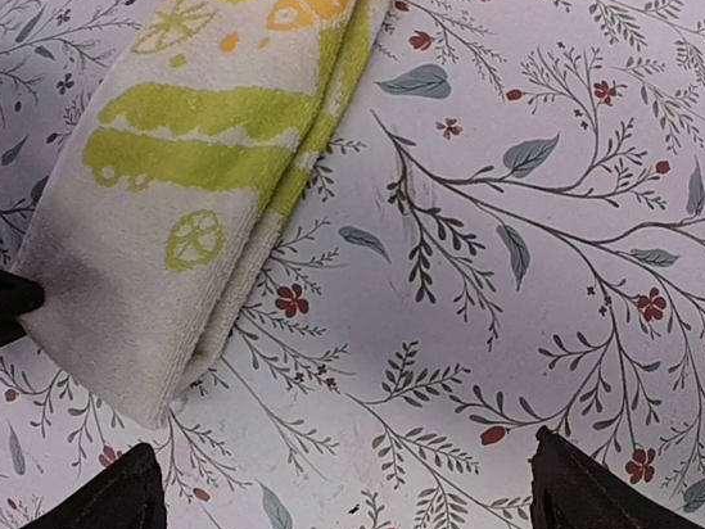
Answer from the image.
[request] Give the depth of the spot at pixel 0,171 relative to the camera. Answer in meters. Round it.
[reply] Roughly 0.20 meters from the viewpoint.
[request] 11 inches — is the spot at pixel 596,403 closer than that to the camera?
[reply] Yes.
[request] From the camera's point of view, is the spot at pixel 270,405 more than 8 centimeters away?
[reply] Yes.
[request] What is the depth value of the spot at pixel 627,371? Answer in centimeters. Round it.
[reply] That's 17 centimeters.
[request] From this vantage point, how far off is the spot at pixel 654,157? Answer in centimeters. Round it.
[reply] 18 centimeters or so.
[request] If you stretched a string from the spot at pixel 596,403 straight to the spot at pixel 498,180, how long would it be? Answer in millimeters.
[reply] My estimate is 108 millimeters.
